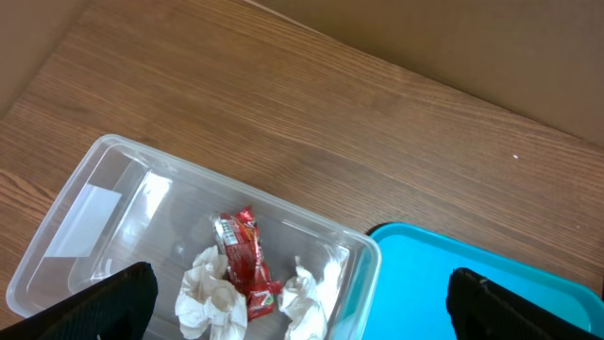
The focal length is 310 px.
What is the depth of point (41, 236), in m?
0.29
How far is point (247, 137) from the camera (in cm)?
43.2
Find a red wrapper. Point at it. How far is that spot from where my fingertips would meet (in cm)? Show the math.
Where the fingertips would meet: at (300, 279), depth ≈ 9.5 cm
Red wrapper: at (238, 236), depth ≈ 36.0 cm
Ahead = object depth - fingertip depth = 36.0 - 9.5 = 26.5 cm
Right of the fingertips ≈ -7.5 cm
Down from the fingertips ≈ 4.3 cm
Distance = sqrt(ahead^2 + right^2 + down^2) = sqrt(26.5^2 + (-7.5)^2 + 4.3^2) = 27.9 cm
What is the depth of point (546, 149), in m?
0.43
